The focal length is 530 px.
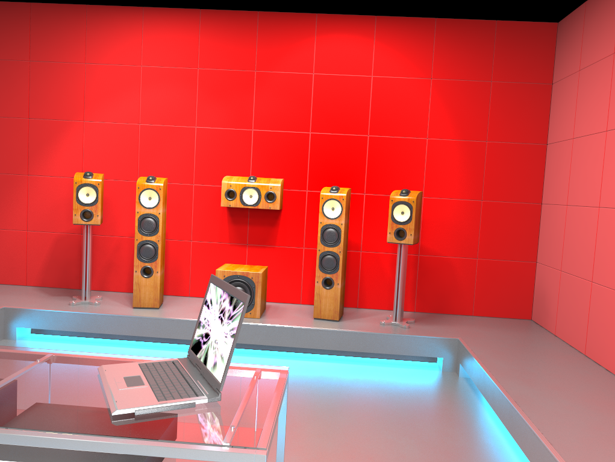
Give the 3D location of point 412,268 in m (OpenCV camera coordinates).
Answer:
(0.91, 0.32, 4.63)

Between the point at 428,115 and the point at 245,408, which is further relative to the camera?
the point at 428,115

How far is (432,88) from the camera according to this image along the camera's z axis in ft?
14.8

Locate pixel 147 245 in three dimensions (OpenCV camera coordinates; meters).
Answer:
(-1.26, 0.12, 4.19)

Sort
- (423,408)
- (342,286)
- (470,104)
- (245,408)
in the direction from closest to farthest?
1. (245,408)
2. (423,408)
3. (342,286)
4. (470,104)

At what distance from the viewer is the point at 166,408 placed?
133cm

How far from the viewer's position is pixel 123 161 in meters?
4.71

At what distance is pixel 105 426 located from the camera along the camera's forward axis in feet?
4.06

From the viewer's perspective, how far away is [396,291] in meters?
4.15

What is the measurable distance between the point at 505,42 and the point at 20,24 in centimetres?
417

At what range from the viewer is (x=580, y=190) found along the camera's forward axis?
3820 millimetres

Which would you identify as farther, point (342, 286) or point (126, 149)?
point (126, 149)

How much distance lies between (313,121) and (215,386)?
345 cm

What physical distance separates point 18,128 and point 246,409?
4.36 m

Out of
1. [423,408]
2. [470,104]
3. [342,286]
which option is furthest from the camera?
[470,104]

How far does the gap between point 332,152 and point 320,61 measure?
77 cm

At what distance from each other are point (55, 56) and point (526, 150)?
4.15 meters

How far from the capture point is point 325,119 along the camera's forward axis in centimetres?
458

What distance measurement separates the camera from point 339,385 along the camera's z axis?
3.50 meters

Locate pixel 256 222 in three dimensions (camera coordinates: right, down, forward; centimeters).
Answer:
(-45, -7, 468)

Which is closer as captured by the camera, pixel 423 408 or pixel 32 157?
pixel 423 408

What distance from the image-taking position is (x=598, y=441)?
2302 mm

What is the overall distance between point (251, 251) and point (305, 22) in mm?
2019
